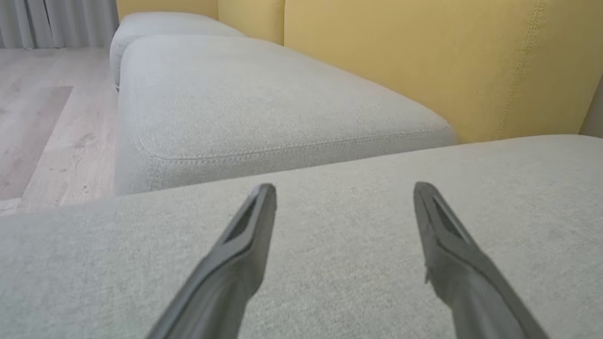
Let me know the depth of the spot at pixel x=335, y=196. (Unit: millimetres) It's about 271 millimetres away.
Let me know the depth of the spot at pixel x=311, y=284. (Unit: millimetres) It's about 181 millimetres away.
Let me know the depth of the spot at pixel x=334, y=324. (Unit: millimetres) It's about 158 millimetres away.
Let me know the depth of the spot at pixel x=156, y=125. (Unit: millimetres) It's about 504 millimetres away.
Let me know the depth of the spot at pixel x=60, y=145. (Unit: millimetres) It's about 1248 millimetres away.
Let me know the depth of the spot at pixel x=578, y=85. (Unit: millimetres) It's about 611 millimetres away.
